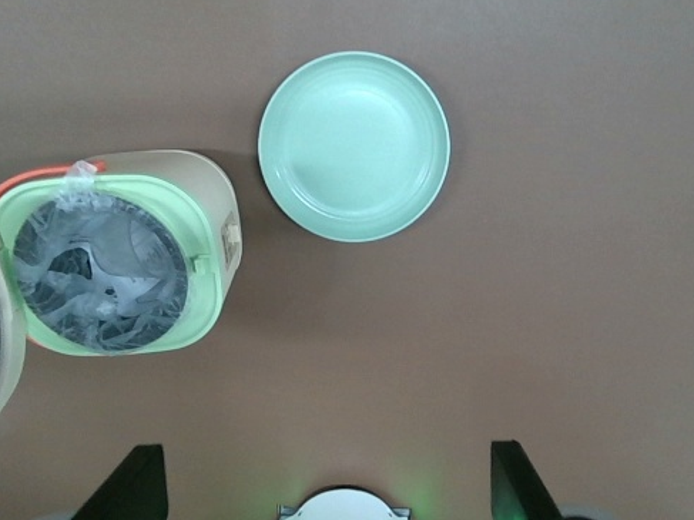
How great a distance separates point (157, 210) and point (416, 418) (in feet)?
1.47

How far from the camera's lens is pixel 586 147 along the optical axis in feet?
1.93

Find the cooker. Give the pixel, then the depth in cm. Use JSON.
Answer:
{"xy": [120, 268], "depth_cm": 44.5}

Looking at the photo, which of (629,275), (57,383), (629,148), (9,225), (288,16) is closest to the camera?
(9,225)

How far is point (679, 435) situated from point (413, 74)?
604 mm

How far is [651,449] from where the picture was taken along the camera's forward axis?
74.0cm

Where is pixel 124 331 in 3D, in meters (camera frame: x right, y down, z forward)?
(-0.185, 0.059, 0.465)

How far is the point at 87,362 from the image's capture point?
2.267 feet

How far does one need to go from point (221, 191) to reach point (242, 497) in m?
0.46

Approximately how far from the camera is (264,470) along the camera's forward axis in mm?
755

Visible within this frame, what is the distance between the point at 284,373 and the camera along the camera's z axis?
69.6cm

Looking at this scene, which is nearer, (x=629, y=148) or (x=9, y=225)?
(x=9, y=225)

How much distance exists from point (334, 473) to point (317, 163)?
0.43 m

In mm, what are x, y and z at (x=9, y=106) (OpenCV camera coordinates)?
(-351, -160, 577)

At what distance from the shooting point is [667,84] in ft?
1.84

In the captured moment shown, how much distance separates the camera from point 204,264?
1.507ft

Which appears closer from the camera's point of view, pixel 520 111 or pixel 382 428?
pixel 520 111

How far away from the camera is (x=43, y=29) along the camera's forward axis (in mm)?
548
